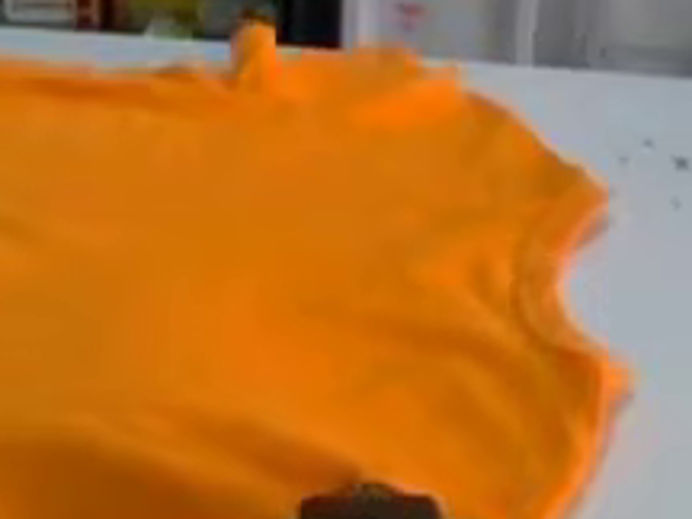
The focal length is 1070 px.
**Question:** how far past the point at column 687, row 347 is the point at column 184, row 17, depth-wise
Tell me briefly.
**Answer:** By about 58.8in.

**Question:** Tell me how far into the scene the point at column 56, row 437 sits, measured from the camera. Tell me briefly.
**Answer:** 12.1in, roughly.

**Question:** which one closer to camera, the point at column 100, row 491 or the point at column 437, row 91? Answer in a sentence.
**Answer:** The point at column 100, row 491 is nearer the lens.

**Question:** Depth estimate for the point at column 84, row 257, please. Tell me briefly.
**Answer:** Maybe 17.4in.

